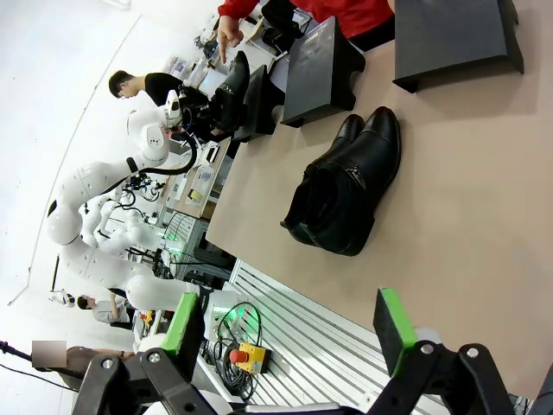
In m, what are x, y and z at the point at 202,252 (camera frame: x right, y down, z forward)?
(-0.542, 0.284, 2.212)

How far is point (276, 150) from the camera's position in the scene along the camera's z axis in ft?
3.041

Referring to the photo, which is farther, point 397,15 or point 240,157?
point 240,157

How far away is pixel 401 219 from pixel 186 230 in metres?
1.946

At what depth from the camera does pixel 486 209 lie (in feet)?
1.056

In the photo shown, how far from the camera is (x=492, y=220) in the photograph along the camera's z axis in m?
0.311

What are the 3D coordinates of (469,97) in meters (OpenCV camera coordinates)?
(0.291, -0.176, 0.385)

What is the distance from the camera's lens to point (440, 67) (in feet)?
1.224

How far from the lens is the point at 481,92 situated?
36.8 centimetres

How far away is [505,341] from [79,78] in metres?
4.920

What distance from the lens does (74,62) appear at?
3442 millimetres

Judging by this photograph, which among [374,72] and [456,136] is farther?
[374,72]

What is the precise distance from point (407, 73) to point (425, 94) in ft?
0.213

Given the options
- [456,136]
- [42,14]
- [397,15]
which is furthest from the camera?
[42,14]

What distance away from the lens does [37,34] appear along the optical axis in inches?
120.61

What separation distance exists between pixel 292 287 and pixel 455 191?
0.366m

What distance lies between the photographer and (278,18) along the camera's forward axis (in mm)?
2262

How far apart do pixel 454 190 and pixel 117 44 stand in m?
4.908

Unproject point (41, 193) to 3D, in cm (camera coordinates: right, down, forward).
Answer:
(-319.8, -27.8, 336.3)

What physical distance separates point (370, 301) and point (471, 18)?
44.1cm

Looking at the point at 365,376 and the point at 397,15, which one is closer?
the point at 397,15

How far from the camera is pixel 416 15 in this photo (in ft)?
1.347

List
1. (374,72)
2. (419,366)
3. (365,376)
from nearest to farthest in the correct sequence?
(419,366) < (365,376) < (374,72)
